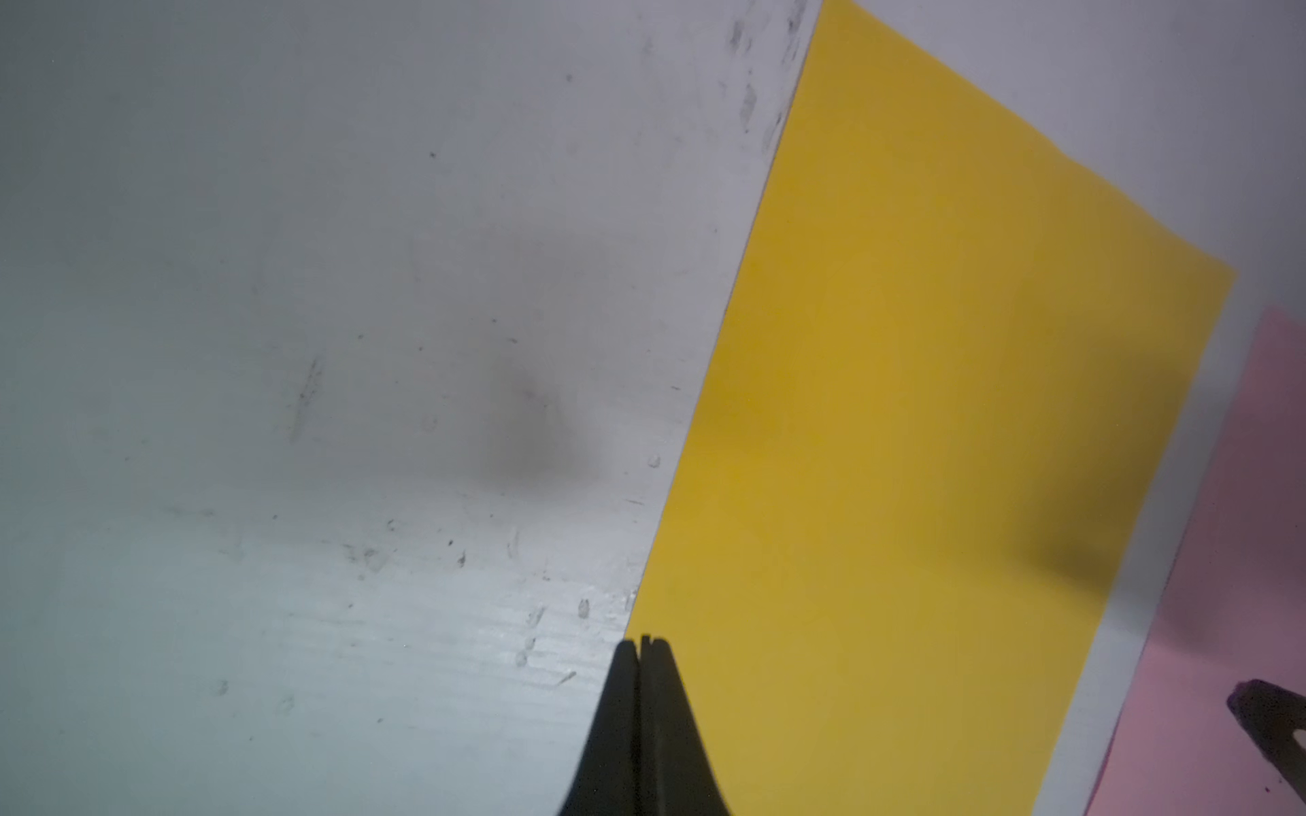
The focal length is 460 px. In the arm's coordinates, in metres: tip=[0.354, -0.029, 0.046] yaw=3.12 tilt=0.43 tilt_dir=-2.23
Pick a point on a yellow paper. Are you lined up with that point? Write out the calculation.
Yellow paper: pixel (973, 315)
Going straight down, the gripper lands at: (608, 566)
Gap right in the image ≈ 0.129 m
Gap up in the image ≈ 0.070 m
Image right, in the arm's axes = (cos(yaw), sin(yaw)) = (cos(3.12), sin(3.12)) = (-1.000, 0.022)
Image up, in the arm's axes = (-sin(yaw), cos(yaw)) = (-0.022, -1.000)
Move = gap right × image right + gap up × image up = 0.129 × (-1.000, 0.022) + 0.070 × (-0.022, -1.000) = (-0.131, -0.067) m
New position = tip + move = (0.354, -0.029) + (-0.131, -0.067) = (0.223, -0.096) m
Length of the move = √((-0.131)² + (-0.067)²) = 0.147 m
Lined up (within 0.02 m)? 0.147 ≥ 0.02, so no
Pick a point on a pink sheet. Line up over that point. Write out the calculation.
Pink sheet: pixel (1185, 763)
Going straight down, the gripper lands at: (608, 566)
Gap right in the image ≈ 0.297 m
Gap up in the image ≈ -0.139 m
Image right, in the arm's axes = (cos(yaw), sin(yaw)) = (cos(3.12), sin(3.12)) = (-1.000, 0.022)
Image up, in the arm's axes = (-sin(yaw), cos(yaw)) = (-0.022, -1.000)
Move = gap right × image right + gap up × image up = 0.297 × (-1.000, 0.022) + (-0.139) × (-0.022, -1.000) = (-0.294, 0.146) m
New position = tip + move = (0.354, -0.029) + (-0.294, 0.146) = (0.060, 0.117) m
Length of the move = √((-0.294)² + 0.146²) = 0.328 m
Already lined up (within 0.02 m)? 0.328 ≥ 0.02, so no
